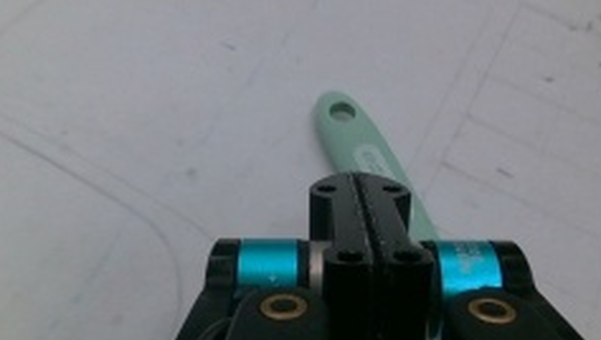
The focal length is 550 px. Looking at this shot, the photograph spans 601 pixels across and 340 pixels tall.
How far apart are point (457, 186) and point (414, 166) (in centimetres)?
1.3

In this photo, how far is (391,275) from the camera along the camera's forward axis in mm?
73

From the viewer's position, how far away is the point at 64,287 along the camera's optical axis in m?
0.123

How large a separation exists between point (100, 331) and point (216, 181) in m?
0.046

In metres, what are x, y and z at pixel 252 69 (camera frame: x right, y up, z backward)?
(-0.014, 0.030, -0.165)

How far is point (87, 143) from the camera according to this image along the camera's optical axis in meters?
0.145

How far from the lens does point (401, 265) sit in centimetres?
7.3

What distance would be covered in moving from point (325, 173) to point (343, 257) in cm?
7.0

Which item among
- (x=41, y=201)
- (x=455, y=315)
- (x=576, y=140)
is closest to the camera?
(x=455, y=315)

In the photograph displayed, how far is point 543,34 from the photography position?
184mm

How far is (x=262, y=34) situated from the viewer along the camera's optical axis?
17.3 cm

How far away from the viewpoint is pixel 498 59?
175mm

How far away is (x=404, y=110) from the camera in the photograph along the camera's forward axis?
0.160 m

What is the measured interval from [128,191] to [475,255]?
0.092 meters

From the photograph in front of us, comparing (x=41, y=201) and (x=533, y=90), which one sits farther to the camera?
(x=533, y=90)

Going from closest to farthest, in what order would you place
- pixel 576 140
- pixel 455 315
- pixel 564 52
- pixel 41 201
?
pixel 455 315 → pixel 41 201 → pixel 576 140 → pixel 564 52

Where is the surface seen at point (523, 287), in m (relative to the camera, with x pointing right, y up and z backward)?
(0.030, -0.016, -0.073)

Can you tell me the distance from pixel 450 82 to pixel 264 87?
56 mm

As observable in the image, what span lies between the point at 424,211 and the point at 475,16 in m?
0.086

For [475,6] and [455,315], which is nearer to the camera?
[455,315]

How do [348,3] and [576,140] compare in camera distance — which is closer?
[576,140]

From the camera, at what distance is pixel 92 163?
14.2 cm

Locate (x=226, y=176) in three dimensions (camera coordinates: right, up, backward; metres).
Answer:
(-0.019, -0.002, -0.143)
